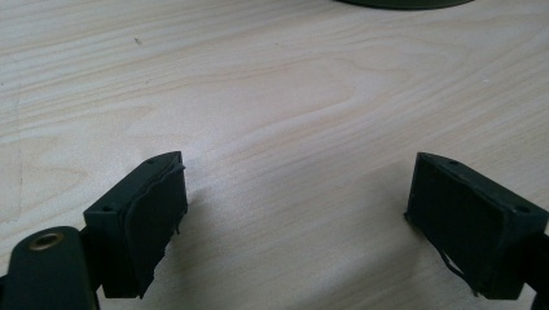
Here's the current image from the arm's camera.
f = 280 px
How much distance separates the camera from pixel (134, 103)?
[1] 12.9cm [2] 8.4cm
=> [1] 12.9cm
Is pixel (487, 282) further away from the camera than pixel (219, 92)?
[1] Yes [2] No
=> [2] No
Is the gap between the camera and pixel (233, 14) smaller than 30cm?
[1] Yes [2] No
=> [1] Yes
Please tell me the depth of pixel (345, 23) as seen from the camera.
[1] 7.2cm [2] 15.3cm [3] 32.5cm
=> [2] 15.3cm
